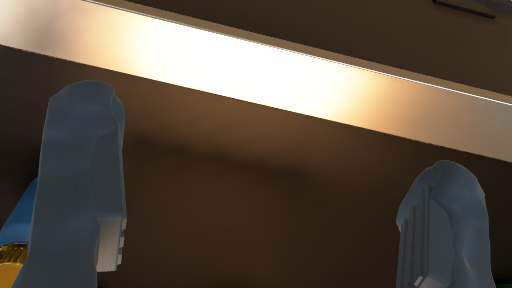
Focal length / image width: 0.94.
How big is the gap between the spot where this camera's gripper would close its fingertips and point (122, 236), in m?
0.047

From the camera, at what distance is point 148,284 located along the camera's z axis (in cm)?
51.1

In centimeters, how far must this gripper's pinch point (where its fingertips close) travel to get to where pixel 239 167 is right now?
29.5

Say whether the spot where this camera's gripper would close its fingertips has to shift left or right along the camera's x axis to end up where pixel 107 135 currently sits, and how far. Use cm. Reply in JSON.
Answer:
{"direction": "left", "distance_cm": 3.5}

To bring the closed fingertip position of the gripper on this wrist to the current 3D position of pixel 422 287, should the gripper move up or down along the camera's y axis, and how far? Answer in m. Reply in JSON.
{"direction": "down", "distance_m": 0.025}

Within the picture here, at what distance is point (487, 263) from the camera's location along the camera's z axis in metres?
0.101

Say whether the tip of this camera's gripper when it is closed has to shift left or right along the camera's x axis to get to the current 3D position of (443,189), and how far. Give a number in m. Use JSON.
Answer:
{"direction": "right", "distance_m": 0.040}

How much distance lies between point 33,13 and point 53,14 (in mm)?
14

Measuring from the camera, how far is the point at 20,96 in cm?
38.1

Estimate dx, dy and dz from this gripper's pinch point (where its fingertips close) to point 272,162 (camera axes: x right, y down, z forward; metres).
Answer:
(0.011, 0.013, 0.290)

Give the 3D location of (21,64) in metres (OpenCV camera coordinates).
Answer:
(-0.178, -0.060, 0.365)

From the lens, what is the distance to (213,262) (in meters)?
0.489

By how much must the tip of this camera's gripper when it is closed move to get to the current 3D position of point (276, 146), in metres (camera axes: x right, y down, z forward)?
(0.014, -0.001, 0.280)

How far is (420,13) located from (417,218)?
3.022 ft

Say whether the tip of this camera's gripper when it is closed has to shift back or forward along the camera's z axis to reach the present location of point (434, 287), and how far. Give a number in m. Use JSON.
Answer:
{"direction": "back", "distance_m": 0.031}

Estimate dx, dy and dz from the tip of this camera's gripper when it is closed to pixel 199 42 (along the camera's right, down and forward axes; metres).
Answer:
(-0.043, -0.074, 0.212)

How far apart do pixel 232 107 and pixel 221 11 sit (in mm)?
349

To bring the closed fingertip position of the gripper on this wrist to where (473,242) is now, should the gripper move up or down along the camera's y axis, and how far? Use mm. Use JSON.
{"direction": "down", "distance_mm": 18}

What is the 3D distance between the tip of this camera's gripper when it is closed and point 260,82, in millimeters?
234

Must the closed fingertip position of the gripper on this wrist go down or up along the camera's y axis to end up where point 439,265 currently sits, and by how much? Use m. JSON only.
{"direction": "down", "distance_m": 0.021}
